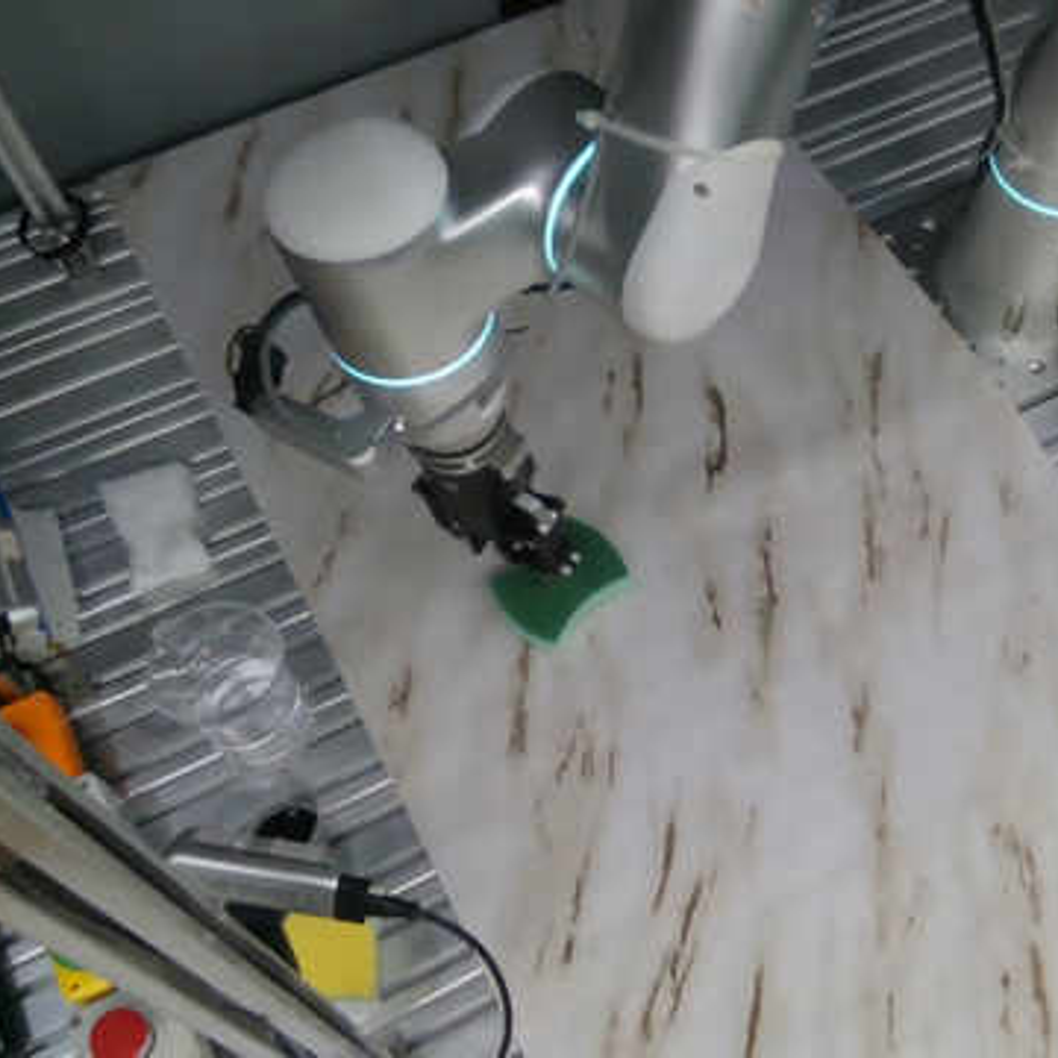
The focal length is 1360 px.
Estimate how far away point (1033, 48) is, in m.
0.999
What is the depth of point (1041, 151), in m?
1.035
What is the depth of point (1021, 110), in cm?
102.8
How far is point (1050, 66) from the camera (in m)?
0.981
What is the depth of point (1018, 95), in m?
1.026
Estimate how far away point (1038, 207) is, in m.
1.081
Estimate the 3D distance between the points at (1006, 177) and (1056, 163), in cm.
5.6
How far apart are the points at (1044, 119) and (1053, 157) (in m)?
0.033
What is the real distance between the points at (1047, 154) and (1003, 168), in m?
0.053
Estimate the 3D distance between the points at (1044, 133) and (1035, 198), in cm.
6.5
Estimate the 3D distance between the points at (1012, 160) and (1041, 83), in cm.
7.9
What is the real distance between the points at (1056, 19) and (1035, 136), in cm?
9.4
